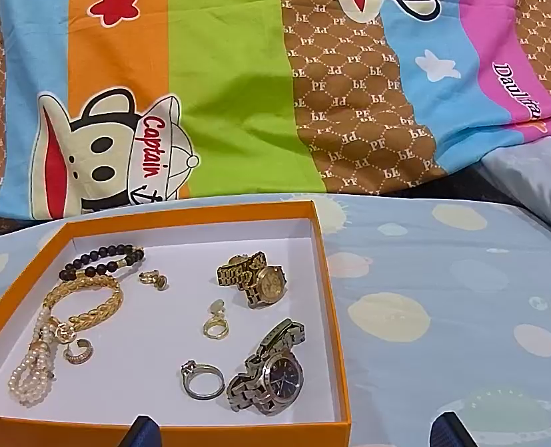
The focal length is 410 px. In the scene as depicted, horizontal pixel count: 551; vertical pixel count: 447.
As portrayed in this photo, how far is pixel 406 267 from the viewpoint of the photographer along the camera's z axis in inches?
10.90

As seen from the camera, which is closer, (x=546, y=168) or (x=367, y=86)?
(x=546, y=168)

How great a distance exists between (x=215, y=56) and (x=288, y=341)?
0.396 metres

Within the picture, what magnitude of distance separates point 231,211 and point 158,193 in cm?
16.5

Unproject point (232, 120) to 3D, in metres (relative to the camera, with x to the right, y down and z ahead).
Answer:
(-0.052, -0.127, 0.492)

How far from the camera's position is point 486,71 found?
1.734 feet

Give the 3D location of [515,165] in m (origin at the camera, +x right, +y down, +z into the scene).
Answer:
(0.252, -0.075, 0.388)

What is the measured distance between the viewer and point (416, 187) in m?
0.466

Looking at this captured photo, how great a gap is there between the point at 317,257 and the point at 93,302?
0.156m

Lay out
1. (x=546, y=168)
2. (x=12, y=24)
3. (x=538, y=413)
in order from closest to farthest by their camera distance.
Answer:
(x=538, y=413) → (x=546, y=168) → (x=12, y=24)

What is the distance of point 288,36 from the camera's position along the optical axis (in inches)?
19.55

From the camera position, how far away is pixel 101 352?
0.216m

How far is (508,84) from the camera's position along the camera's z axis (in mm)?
524

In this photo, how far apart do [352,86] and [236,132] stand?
151mm

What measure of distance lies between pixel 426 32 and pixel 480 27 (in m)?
0.105

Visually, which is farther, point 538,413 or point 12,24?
point 12,24

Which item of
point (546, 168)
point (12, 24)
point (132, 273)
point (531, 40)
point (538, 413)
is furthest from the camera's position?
point (531, 40)

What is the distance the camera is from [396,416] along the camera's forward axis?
16.3 cm

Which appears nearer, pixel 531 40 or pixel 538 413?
pixel 538 413

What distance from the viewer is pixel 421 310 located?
232mm

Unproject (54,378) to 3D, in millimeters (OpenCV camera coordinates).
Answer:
(-127, 80, 197)

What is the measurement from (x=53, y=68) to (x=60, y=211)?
184 millimetres

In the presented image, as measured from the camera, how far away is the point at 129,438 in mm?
89
